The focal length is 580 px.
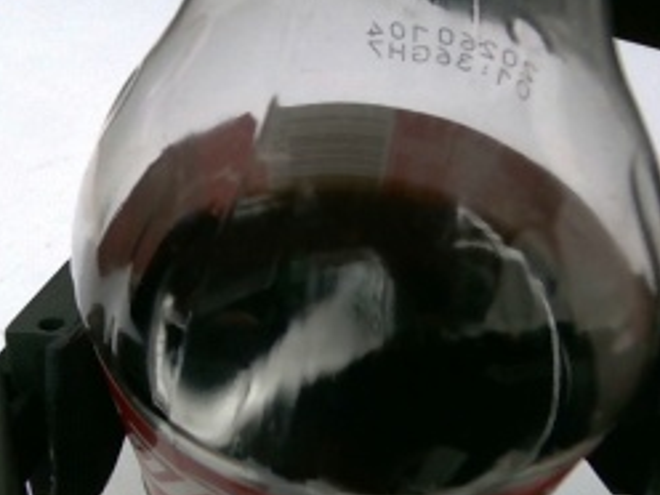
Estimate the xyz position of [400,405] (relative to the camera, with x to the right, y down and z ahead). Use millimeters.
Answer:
(7, 17, 62)

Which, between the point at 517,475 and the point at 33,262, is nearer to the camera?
the point at 517,475

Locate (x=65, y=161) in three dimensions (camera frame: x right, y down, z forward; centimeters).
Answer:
(-13.8, -4.5, 29.3)

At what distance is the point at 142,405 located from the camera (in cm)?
6.6

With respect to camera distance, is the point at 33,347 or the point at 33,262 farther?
the point at 33,262

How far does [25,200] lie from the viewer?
27.0cm

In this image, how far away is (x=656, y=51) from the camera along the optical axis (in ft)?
1.382

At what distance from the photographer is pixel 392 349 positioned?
63 mm

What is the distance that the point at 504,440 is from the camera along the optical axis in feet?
0.210

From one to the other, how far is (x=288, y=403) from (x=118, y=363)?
2.2cm

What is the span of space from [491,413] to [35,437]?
5.9 cm

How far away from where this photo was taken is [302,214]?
0.064 m

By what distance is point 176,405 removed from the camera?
0.209ft

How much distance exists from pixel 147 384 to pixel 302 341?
0.019m

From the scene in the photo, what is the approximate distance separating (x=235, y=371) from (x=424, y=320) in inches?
0.84

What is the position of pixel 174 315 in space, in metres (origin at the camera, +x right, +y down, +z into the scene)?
(-0.018, 0.008, 0.065)

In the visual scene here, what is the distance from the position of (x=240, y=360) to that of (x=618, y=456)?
0.058 meters

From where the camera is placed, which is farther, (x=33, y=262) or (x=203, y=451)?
(x=33, y=262)

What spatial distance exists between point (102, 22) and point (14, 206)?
196mm

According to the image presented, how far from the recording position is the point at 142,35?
39.3cm

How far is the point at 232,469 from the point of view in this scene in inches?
2.43
